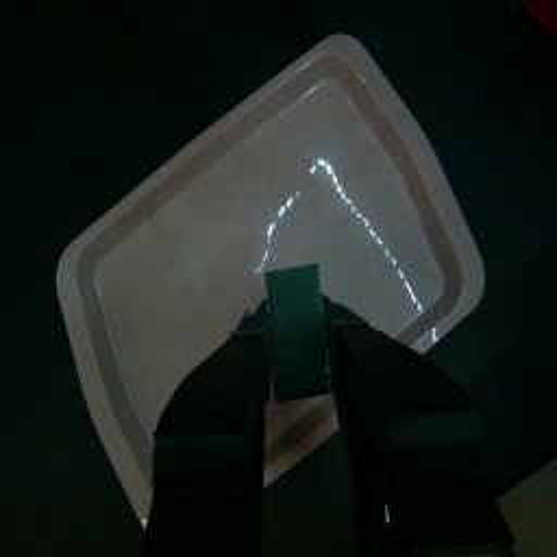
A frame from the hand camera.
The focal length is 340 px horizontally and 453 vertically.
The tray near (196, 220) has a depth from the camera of 205 mm.
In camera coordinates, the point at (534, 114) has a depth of 203 mm.
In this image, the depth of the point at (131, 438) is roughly 183 mm.
